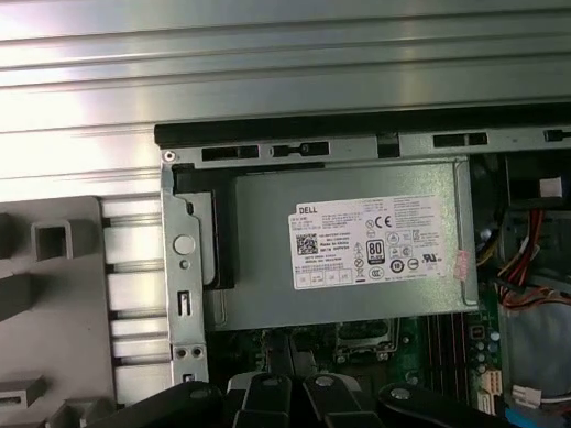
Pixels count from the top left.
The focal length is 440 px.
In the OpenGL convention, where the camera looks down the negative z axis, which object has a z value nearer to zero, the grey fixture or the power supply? the power supply
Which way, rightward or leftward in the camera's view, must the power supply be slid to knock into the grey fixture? leftward
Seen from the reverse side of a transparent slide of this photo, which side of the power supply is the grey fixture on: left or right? right
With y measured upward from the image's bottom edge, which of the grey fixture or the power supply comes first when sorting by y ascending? the grey fixture
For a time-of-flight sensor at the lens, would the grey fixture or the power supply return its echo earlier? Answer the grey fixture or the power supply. the power supply
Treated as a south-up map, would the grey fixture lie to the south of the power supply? no
